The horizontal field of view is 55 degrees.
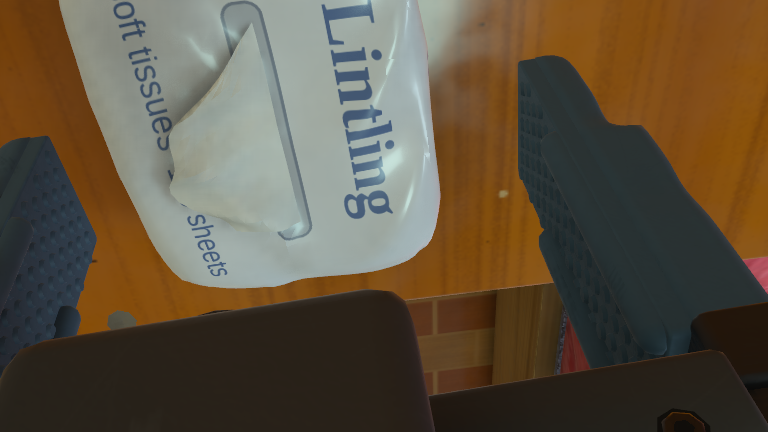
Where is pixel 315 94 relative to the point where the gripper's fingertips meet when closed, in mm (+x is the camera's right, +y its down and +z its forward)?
(1, -18, 35)

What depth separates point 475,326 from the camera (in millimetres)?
1422

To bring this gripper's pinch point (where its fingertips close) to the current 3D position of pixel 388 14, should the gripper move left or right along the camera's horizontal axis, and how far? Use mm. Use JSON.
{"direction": "right", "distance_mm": 20}

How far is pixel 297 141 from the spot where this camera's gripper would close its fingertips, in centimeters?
4.2

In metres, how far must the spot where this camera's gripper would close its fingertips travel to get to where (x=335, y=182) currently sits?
0.050

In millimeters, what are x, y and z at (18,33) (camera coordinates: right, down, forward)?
(-111, -55, 224)

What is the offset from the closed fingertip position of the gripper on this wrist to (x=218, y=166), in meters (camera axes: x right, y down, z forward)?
(-0.024, 0.000, 0.034)

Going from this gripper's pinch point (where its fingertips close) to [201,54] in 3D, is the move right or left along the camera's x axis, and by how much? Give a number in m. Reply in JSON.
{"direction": "left", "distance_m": 0.026}

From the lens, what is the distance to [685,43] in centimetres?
25.1

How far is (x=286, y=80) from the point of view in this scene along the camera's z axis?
19.0 cm

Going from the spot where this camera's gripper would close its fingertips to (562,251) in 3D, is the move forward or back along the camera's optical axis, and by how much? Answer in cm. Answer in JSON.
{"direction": "back", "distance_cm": 2.2}

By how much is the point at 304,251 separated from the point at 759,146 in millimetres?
183

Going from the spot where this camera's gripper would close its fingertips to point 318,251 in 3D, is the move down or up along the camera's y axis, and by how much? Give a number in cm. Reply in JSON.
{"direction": "down", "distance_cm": 2.4}

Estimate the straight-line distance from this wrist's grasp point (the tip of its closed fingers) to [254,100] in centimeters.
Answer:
3.8

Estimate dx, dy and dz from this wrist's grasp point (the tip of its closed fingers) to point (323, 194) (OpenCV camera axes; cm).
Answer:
(0.1, 0.7, 5.2)

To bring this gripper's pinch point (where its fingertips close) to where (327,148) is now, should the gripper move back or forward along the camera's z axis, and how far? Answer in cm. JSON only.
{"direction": "forward", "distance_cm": 4.3}

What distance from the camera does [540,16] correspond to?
9.41 inches

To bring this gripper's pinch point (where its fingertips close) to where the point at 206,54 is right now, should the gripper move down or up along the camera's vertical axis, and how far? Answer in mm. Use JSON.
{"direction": "up", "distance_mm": 26}

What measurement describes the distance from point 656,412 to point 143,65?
0.149 metres
